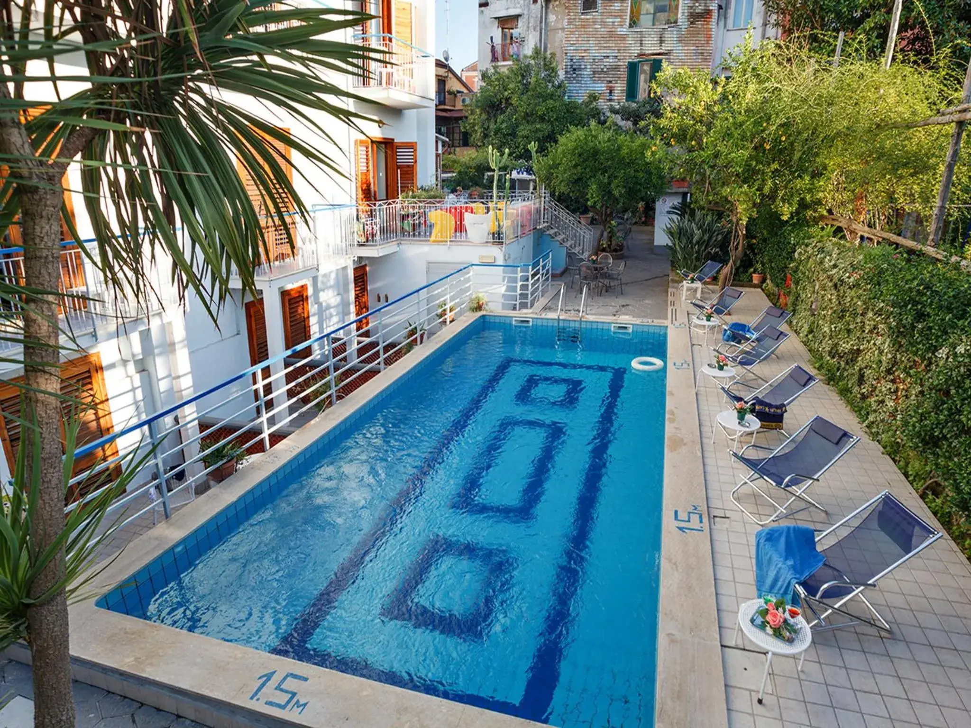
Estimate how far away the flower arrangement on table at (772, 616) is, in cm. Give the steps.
Edges: (754, 611), (797, 632)
True size: about 32.4 cm
Size in pixels = sqrt((797 - 754)^2 + (632 - 611)^2) = 48 px
Focal length: about 620 px
Distance = focal length * true size / size in pixels = 620 * 32.4 / 48 = 418.5 cm
